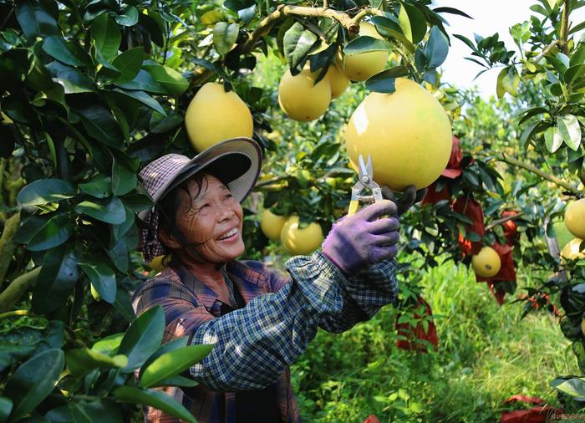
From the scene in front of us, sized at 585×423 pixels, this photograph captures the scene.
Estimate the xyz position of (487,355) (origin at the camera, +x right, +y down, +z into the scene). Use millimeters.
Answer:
(1349, 997, 4383)

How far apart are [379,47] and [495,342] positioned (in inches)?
146

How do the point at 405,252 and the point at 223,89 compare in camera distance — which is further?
the point at 405,252

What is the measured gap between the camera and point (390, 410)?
9.91 ft

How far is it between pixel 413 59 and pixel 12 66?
0.83m

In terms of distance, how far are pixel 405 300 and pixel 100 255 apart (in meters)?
1.98

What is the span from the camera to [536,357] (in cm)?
420

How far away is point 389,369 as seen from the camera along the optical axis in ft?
12.2

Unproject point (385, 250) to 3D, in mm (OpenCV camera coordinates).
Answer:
(181, 76, 1233)

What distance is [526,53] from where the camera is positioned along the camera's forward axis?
7.35ft

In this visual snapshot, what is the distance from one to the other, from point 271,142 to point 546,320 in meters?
3.09

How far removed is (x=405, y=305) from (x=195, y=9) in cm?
170

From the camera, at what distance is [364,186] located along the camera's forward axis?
1327 mm

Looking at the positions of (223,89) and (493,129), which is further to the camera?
(493,129)

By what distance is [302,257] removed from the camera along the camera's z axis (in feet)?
4.25

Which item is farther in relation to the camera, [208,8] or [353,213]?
[208,8]

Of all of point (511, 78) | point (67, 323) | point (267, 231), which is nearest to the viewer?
point (67, 323)

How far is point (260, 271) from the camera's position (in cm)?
196

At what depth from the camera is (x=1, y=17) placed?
1458 mm

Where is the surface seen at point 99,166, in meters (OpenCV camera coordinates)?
(-0.42, -0.10, 1.38)

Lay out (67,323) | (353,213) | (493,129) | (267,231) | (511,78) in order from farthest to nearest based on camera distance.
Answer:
(493,129) → (267,231) → (511,78) → (67,323) → (353,213)

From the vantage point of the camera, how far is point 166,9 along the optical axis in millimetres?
1904

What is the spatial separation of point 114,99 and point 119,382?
649mm
